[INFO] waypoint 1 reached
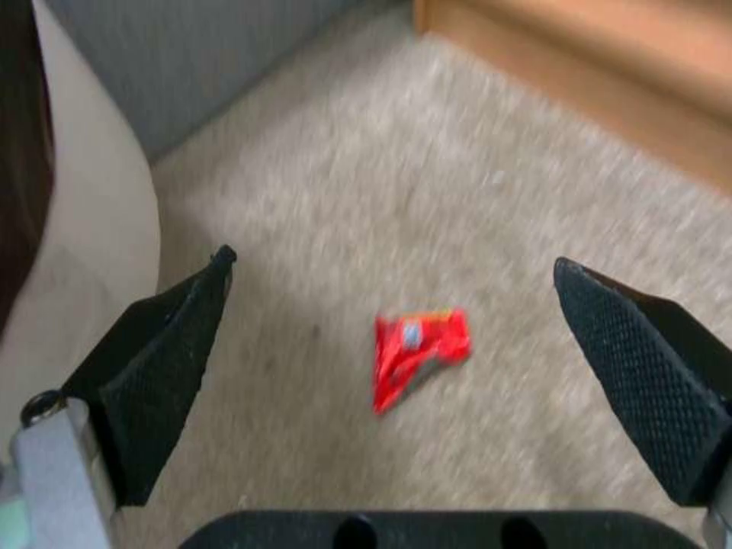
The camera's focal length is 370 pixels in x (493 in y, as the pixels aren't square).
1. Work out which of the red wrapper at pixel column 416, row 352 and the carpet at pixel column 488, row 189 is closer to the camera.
The red wrapper.
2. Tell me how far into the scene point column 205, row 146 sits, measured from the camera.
39.3 cm.
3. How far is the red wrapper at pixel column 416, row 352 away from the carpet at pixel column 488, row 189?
14.7 cm.
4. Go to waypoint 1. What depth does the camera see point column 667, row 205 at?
30.6 cm.
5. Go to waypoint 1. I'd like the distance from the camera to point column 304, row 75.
44.2 cm.
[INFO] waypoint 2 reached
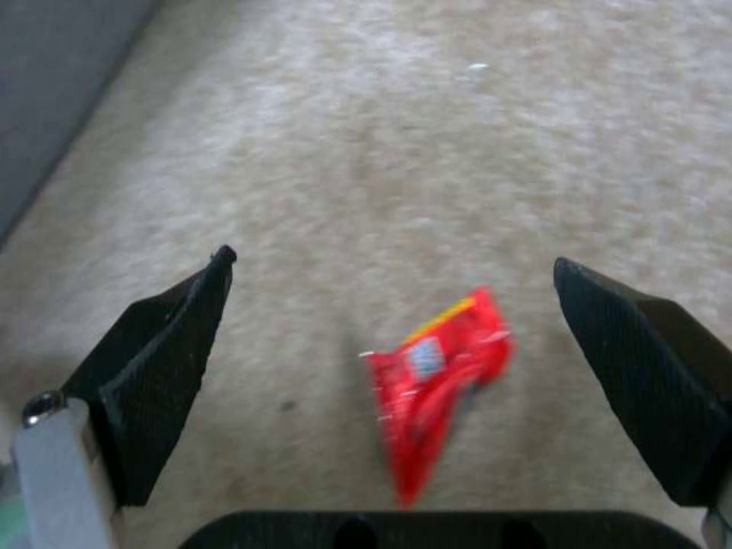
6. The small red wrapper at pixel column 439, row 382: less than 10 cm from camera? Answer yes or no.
No.
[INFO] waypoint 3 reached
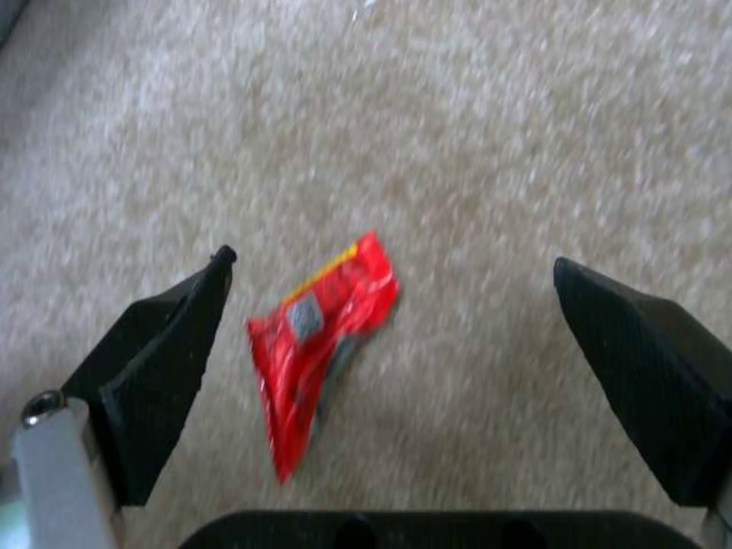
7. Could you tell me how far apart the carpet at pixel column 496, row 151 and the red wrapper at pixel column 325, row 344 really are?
10.6 cm.
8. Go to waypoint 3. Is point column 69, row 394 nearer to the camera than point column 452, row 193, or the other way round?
Point column 69, row 394.
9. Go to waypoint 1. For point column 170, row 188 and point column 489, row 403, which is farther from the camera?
Point column 170, row 188.
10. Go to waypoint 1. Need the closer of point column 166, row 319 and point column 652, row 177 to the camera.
Point column 166, row 319.
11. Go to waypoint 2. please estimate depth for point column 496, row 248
19.6 cm.
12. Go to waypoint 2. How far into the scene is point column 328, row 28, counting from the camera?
27.4 cm.
